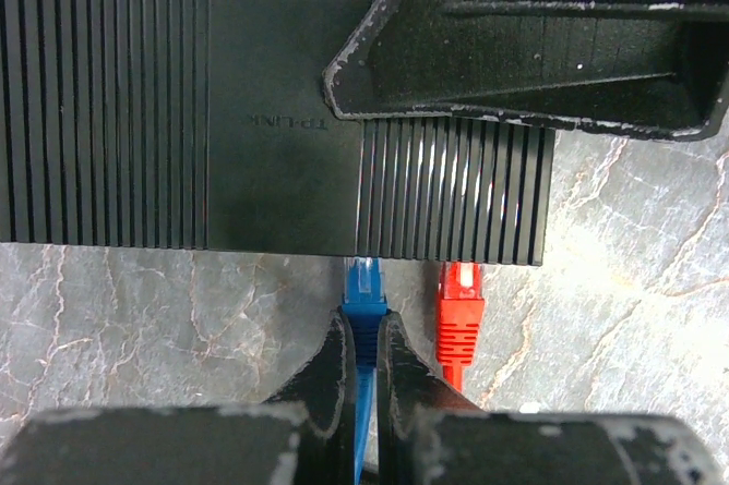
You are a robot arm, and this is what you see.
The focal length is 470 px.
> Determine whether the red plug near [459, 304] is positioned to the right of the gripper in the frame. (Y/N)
Y.
